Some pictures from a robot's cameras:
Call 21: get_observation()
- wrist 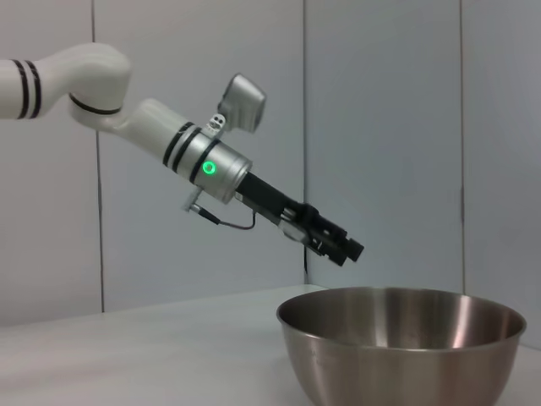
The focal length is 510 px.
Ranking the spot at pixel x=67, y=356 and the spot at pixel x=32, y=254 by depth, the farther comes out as the spot at pixel x=32, y=254.
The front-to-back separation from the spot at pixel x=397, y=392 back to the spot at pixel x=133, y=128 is 0.183 m.
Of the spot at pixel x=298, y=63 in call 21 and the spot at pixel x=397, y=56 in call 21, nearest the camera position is the spot at pixel x=397, y=56 in call 21.
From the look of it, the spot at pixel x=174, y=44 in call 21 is 0.883 m from the camera.
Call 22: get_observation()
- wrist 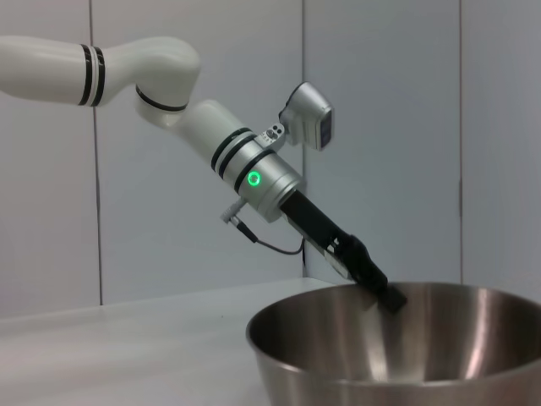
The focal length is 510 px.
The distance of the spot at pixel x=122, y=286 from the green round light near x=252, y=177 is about 0.446 m.
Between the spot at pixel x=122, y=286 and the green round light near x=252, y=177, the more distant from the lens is the spot at pixel x=122, y=286.
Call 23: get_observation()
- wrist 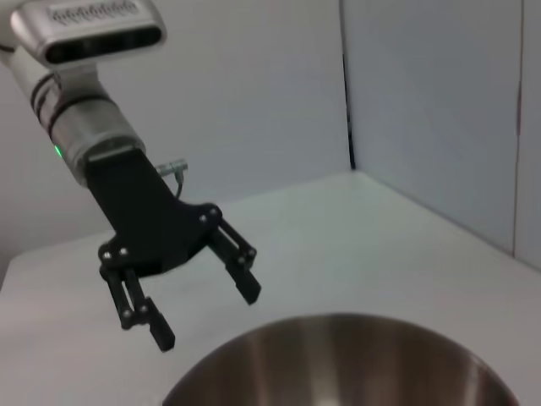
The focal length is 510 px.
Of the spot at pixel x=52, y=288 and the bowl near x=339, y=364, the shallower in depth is the bowl near x=339, y=364.
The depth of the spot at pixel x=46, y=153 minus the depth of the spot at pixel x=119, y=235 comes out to 0.427 m.
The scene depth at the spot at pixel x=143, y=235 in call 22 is 0.877 m.
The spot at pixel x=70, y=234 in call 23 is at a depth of 0.813 m.
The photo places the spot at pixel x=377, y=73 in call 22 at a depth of 0.843 m.
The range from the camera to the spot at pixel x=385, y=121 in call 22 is 0.832 m.
